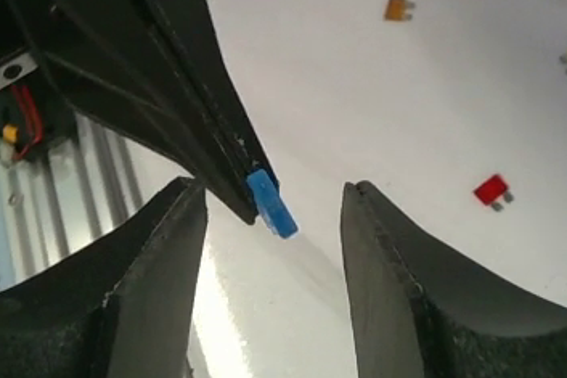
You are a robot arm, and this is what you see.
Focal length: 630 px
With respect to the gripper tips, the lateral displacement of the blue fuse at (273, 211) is 0.3cm right.
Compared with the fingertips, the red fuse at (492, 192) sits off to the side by 13.4cm right.
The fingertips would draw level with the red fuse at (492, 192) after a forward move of 13.1cm.
